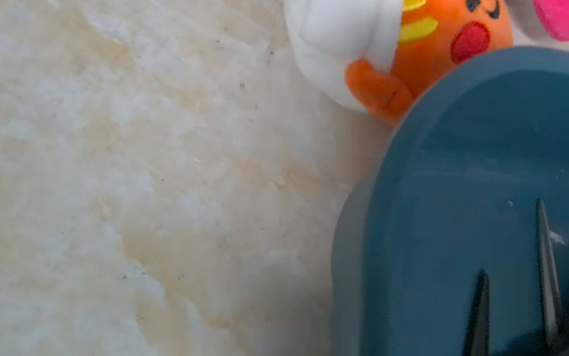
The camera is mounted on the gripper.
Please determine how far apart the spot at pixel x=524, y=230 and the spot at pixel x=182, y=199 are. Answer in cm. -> 13.5
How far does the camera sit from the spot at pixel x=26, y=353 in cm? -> 15.3
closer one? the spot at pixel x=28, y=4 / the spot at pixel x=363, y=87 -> spot at pixel x=363, y=87
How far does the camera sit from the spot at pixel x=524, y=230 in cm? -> 14.8
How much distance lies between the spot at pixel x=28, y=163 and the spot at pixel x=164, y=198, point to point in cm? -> 4.6
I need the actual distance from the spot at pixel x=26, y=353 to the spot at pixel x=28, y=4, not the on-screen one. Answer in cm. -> 12.0
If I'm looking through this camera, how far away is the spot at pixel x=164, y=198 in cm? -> 17.0
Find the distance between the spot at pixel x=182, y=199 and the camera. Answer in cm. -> 17.0
